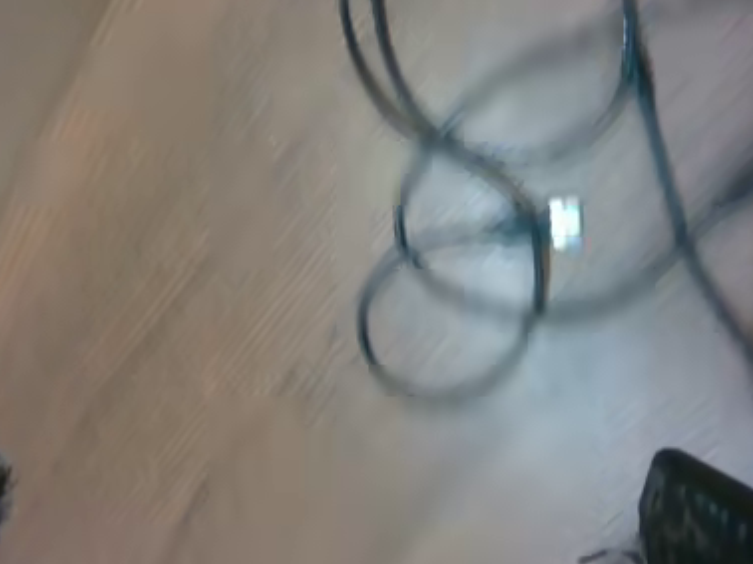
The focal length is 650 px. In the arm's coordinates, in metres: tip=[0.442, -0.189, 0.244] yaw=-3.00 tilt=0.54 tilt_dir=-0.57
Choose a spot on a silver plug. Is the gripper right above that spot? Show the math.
Silver plug: at (560, 224)
Going straight down, the gripper lands at: (542, 272)
Gap right in the picture ≈ 0.007 m
Gap up in the picture ≈ 0.024 m
Picture right, in the arm's axes = (cos(yaw), sin(yaw)) = (cos(-3.00), sin(-3.00)) = (-0.990, -0.141)
Picture up, in the arm's axes = (-sin(yaw), cos(yaw)) = (0.141, -0.990)
Move = gap right × picture right + gap up × picture up = 0.007 × (-0.990, -0.141) + 0.024 × (0.141, -0.990) = (-0.004, -0.025) m
New position = tip + move = (0.442, -0.189) + (-0.004, -0.025) = (0.438, -0.214) m
Length of the move = √((-0.004)² + (-0.025)²) = 0.025 m
Lined up (within 0.02 m)? 0.025 ≥ 0.02, so no
